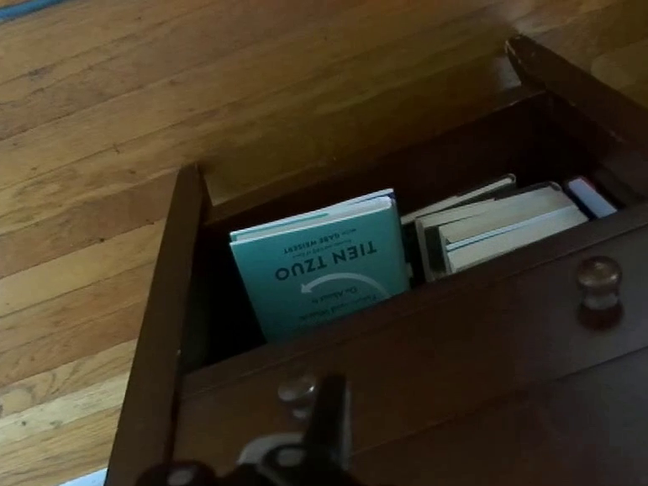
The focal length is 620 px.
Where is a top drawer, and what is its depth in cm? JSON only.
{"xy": [498, 339], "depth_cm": 37.4}
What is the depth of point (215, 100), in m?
0.732
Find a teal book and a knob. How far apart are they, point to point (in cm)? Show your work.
Teal book: at (318, 259), depth ~ 60.5 cm
Knob: at (599, 274), depth ~ 35.8 cm
Offset in the image plane ~ 19.1 cm
Depth offset = 60.5 - 35.8 = 24.7 cm
Total distance = sqrt(offset in the image plane**2 + depth offset**2) = sqrt(19.1**2 + 24.7**2) = 31.2 cm
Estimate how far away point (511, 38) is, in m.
0.747
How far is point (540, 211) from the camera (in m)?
0.605
